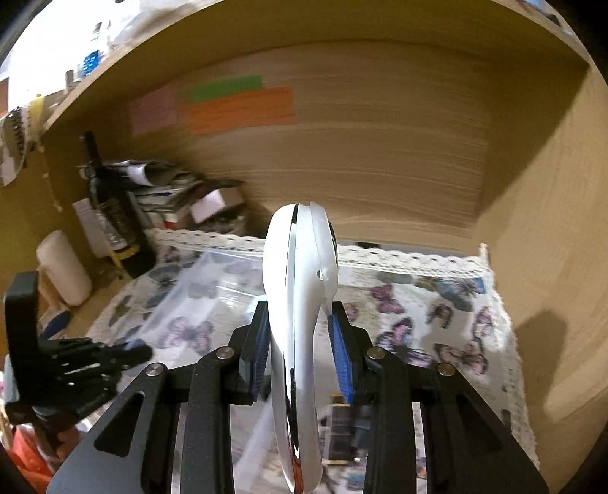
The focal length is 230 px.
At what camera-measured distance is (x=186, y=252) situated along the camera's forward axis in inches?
15.29

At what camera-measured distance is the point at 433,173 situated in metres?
0.314

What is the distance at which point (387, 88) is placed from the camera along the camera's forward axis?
10.19 inches

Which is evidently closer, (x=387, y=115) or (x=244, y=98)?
(x=387, y=115)

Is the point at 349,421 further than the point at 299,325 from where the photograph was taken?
Yes

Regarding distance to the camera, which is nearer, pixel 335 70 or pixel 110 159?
pixel 335 70

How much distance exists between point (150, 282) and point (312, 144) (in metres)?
0.358

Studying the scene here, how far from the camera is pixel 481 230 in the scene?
0.298 meters

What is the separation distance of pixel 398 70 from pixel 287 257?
32.5 cm

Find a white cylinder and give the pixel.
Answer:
[64,266]

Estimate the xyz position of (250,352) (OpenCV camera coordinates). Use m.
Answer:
(-0.017, 0.036, 0.077)

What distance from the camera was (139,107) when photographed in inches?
13.92

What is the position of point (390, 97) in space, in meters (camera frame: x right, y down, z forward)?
(0.133, -0.223, 0.266)

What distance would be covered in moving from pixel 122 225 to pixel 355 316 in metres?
0.400

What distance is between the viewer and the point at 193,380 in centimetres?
6.0

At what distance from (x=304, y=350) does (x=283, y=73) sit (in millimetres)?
366

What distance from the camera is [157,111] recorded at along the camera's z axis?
0.356 m

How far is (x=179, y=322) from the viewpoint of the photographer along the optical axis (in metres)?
0.286
